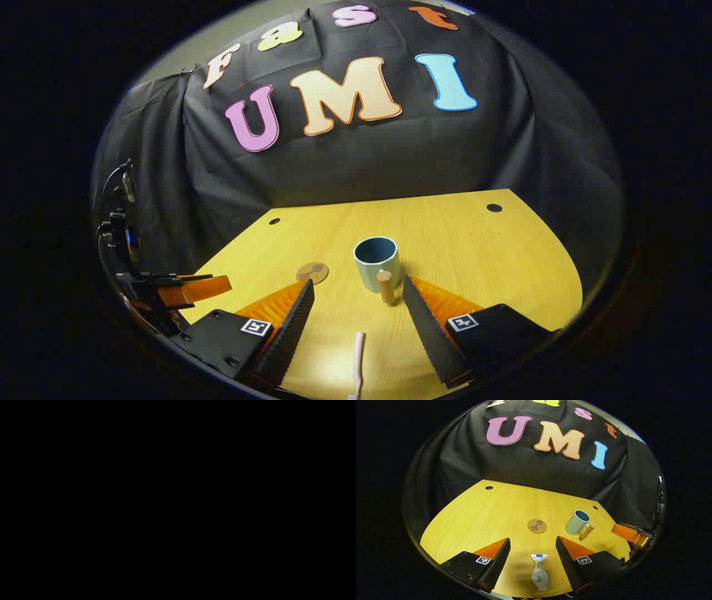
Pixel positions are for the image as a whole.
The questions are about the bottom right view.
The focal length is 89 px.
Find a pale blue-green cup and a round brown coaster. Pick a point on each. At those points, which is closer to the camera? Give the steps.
Pale blue-green cup: at (577, 522), depth: about 28.5 cm
Round brown coaster: at (537, 525), depth: about 34.2 cm
Depths: 28.5 < 34.2
Closer to the camera: pale blue-green cup
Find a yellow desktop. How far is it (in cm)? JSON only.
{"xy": [489, 516], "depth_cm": 32.6}
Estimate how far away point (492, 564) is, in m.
0.062
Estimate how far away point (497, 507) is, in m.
0.390
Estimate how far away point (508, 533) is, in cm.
28.4
